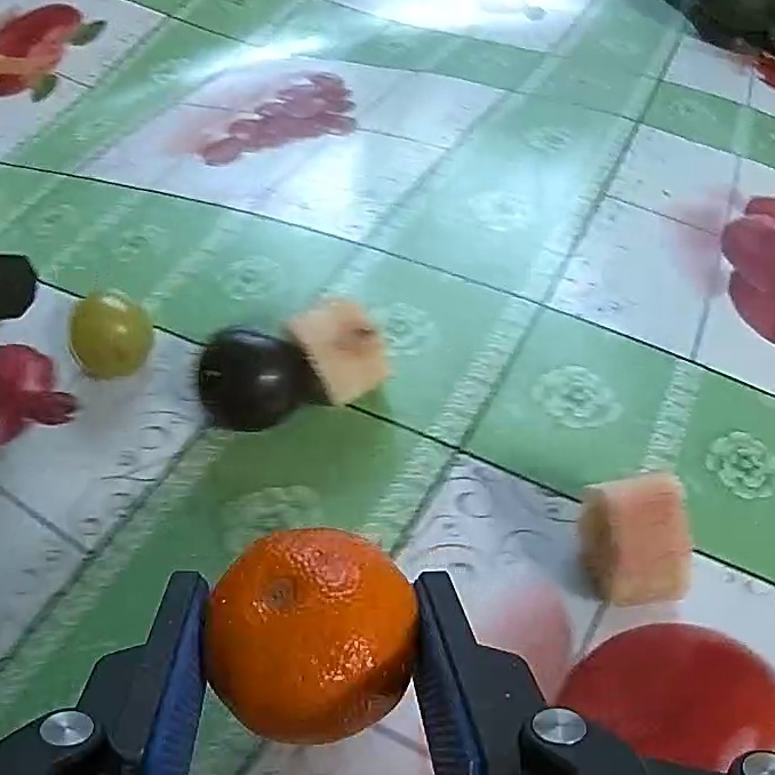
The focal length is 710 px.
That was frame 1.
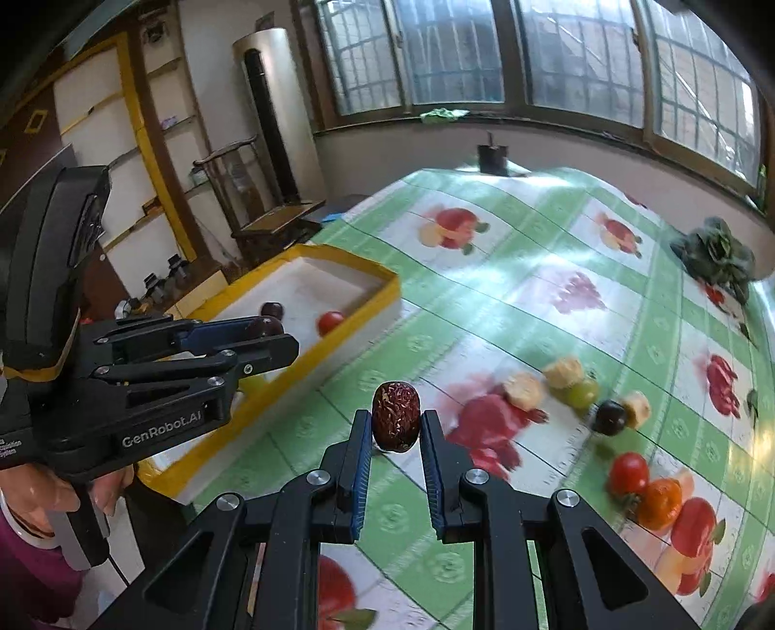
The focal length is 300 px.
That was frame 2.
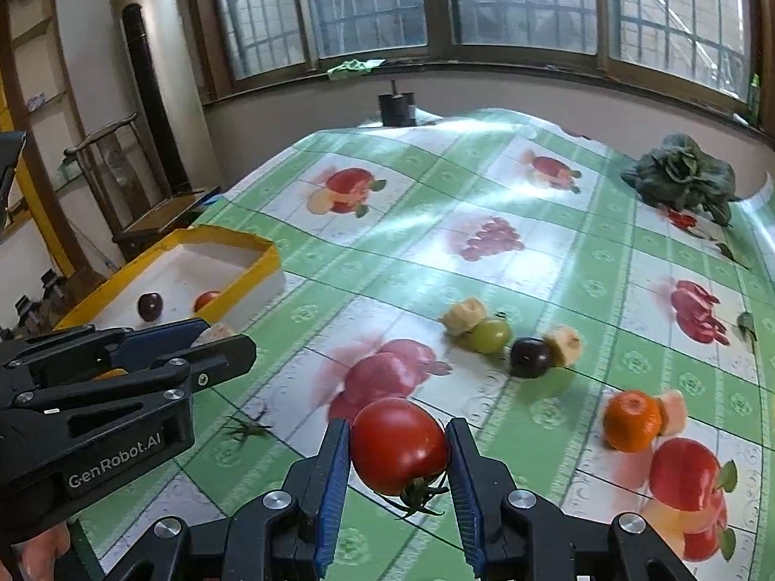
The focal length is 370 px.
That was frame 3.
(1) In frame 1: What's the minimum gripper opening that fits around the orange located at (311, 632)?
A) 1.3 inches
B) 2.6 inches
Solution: A
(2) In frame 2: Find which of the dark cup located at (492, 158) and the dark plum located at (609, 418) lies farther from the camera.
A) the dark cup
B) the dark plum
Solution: A
